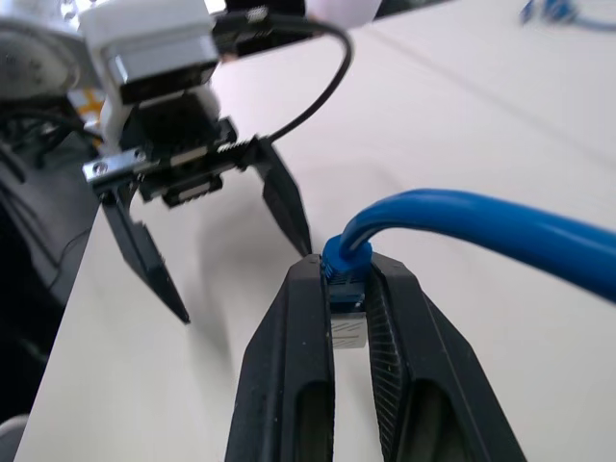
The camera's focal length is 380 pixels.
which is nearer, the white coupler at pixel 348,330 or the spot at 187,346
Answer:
the white coupler at pixel 348,330
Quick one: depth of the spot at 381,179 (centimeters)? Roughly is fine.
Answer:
31 centimeters
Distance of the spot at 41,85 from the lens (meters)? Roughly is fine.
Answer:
0.24 meters
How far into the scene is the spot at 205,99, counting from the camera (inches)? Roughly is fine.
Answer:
7 inches
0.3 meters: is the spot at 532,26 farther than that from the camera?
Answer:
yep
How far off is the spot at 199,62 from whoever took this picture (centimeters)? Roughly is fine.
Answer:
14 centimeters
